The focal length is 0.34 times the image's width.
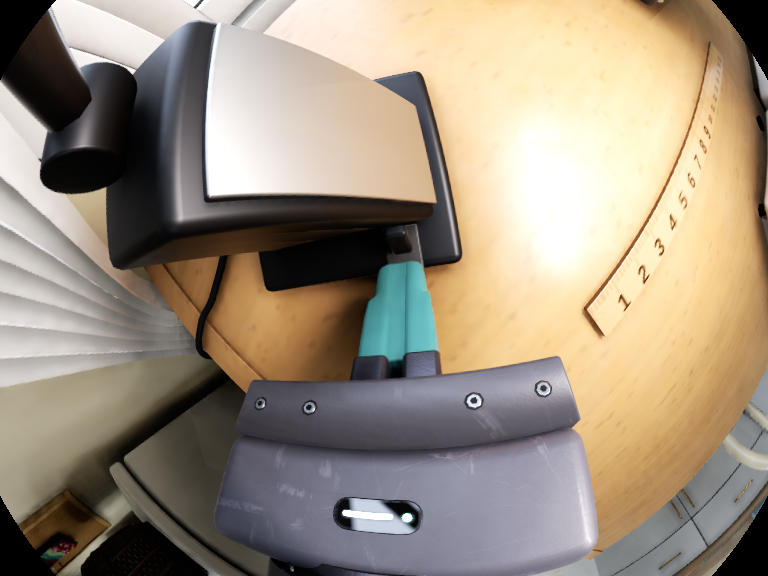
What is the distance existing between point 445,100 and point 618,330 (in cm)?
18.3

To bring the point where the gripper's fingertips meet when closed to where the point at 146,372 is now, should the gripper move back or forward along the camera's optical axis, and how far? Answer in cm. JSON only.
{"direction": "forward", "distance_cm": 19.3}

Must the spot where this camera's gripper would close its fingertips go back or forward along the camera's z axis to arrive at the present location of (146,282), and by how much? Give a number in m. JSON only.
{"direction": "forward", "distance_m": 0.057}

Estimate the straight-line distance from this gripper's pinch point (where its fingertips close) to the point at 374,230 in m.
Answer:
0.04

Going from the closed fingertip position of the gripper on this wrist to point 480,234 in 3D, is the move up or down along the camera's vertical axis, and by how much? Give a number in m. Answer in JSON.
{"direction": "up", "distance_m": 0.031}

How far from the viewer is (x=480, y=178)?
0.422 ft

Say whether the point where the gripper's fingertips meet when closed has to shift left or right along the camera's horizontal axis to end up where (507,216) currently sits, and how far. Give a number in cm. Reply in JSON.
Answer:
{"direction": "right", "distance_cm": 5.6}

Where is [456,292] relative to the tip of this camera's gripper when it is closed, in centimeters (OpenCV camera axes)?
(2.9, 0.0, 1.2)

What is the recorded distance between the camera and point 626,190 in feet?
0.36

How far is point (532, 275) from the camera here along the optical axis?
0.435 feet

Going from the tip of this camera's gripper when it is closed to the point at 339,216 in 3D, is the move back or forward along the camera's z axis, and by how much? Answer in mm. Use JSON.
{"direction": "back", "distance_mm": 55}

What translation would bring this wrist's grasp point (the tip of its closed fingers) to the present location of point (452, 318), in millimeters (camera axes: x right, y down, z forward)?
(27, 15, 15)

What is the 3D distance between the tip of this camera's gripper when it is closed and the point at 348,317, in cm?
4.5

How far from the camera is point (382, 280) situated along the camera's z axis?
4.37 inches

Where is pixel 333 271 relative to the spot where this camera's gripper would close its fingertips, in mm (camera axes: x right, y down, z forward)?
(-39, -11, 10)

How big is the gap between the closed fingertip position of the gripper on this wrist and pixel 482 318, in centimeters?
4.9

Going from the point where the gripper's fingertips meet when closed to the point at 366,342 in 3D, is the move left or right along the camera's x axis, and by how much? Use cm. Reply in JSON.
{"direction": "left", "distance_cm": 1.7}

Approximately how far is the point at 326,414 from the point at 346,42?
8.29 inches

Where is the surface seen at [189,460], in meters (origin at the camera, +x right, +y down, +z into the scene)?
(-0.435, 0.385, 0.383)

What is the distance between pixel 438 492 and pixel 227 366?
0.20 metres
